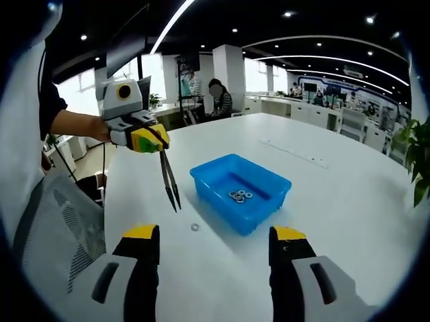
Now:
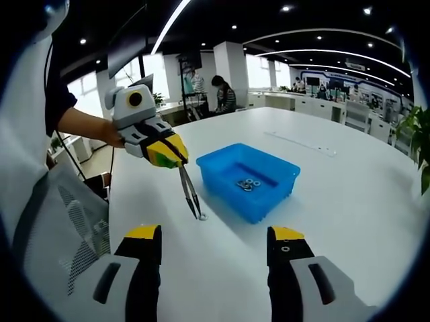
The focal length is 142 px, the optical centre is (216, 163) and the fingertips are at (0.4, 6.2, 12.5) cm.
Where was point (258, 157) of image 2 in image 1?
[251, 169]
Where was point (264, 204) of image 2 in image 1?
[255, 216]
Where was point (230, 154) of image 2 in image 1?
[224, 165]
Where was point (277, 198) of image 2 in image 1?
[268, 211]
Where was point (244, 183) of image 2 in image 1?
[236, 194]
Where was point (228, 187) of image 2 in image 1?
[221, 198]
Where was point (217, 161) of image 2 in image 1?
[211, 171]
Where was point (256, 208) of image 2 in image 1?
[247, 221]
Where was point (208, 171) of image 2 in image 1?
[201, 181]
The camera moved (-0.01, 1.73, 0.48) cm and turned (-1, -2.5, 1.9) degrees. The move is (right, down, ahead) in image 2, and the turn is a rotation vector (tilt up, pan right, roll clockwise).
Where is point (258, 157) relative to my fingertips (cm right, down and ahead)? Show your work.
Match in image 1: (251, 169)
Lens distortion: small
Corrected for the turn = (251, 169) rotated by (1, 2.5, -1.9) degrees = (258, 165)
Disparity in y = 165 − 157 = 8 px, too small to triangulate
Depth by eye ≈ 29.1 cm
Right of the camera ≈ 8.9 cm
Down from the camera ≈ -1.3 cm
From the fingertips = (right, down, depth) − fingertips = (8.9, -1.3, 29.1) − (0.4, 6.2, 12.5) = (8.5, -7.5, 16.6) cm
Between the fingers? no
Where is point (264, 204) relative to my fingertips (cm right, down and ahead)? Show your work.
Match in image 1: (255, 216)
Lens distortion: too large to triangulate
Depth by eye ≈ 16.8 cm
Right of the camera ≈ 6.1 cm
Down from the camera ≈ 5.1 cm
From the fingertips = (right, down, depth) − fingertips = (6.1, 5.1, 16.8) − (0.4, 6.2, 12.5) = (5.7, -1.1, 4.3) cm
Between the fingers? no
